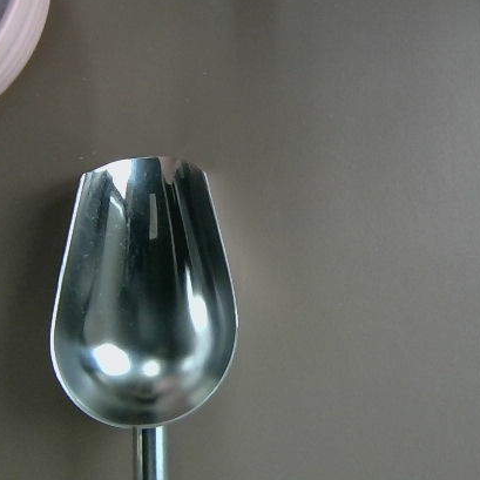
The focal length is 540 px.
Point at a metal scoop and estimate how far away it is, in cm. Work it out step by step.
Position in the image: (144, 326)
Edge pixels: (54, 312), (235, 342)
Apparent span = sqrt((235 - 54)**2 + (342 - 312)**2) = 183 px
Physical span ~ 9.6 cm
Distance from the camera = focal length * physical span / apparent span = 540 * 9.6 / 183 = 28.3 cm
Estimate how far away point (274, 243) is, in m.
0.320
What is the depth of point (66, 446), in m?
0.315
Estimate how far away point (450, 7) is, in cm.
32.4
